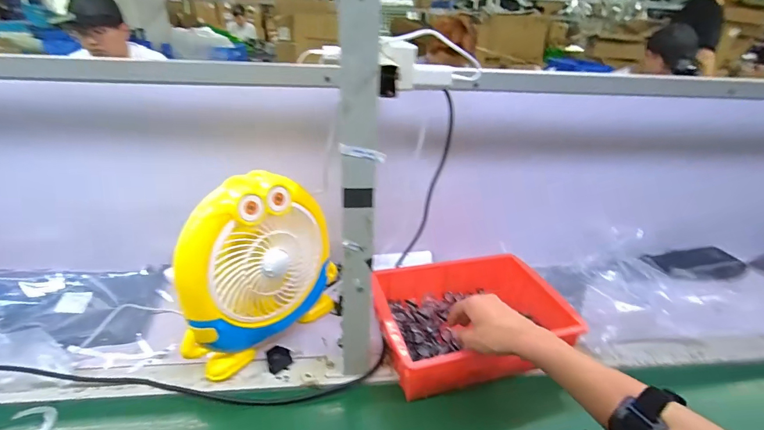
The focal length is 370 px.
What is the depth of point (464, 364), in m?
0.571
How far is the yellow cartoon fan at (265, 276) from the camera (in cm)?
56.3
